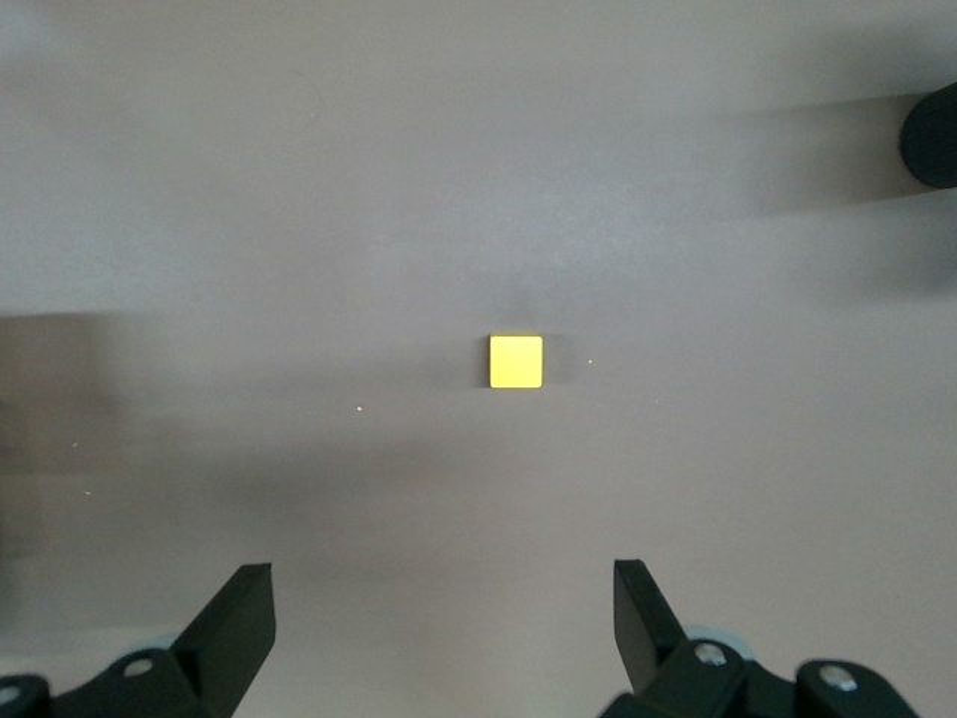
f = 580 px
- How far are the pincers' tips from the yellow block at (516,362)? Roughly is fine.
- 41 cm
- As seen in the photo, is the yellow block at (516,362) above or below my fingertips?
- above
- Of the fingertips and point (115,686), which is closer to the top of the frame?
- the fingertips
